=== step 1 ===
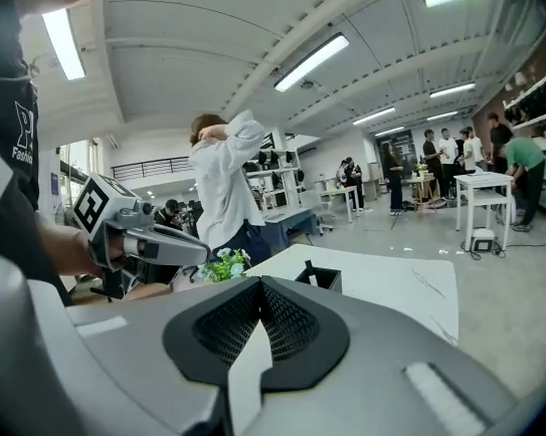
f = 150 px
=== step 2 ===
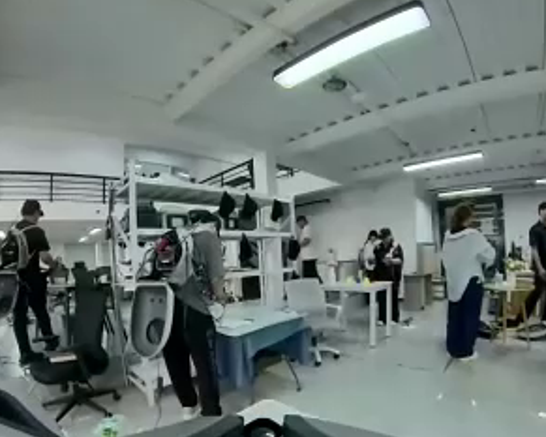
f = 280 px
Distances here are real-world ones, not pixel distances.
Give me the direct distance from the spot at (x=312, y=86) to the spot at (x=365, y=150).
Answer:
2.15 metres
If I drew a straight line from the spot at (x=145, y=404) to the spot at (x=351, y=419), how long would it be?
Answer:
My estimate is 1.65 metres.
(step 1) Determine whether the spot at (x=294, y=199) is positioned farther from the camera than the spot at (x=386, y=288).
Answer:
yep
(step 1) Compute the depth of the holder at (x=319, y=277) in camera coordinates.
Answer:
Roughly 0.37 metres.
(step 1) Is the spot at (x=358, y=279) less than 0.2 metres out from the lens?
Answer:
nope
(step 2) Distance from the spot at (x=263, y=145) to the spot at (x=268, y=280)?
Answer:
Approximately 1.89 metres.
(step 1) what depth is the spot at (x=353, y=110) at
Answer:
3.58 metres, roughly.
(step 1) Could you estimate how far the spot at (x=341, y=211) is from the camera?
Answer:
The spot at (x=341, y=211) sits about 4.35 metres away.
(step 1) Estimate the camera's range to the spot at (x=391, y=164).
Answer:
That's 2.61 metres.
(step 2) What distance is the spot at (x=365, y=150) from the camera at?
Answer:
4.79 metres or so.
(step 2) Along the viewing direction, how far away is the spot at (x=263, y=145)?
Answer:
That's 4.05 metres.
